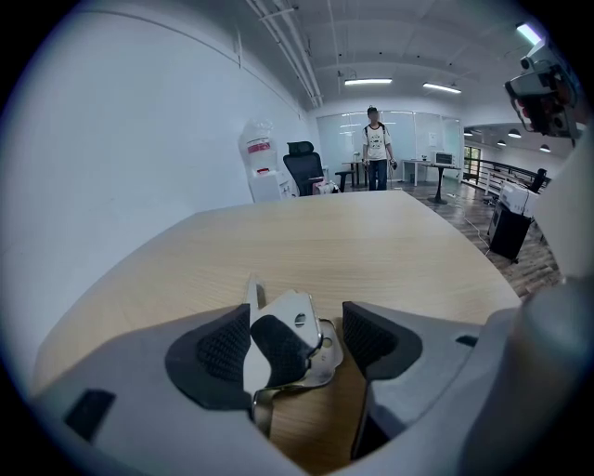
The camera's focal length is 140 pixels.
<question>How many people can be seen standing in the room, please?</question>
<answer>One</answer>
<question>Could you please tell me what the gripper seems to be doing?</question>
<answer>Gripping a metal object</answer>
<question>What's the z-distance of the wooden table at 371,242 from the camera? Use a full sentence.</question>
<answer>The wooden table at 371,242 has a depth from the camera of 20.3 cm.</answer>
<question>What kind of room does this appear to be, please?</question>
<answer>An office or workshop</answer>
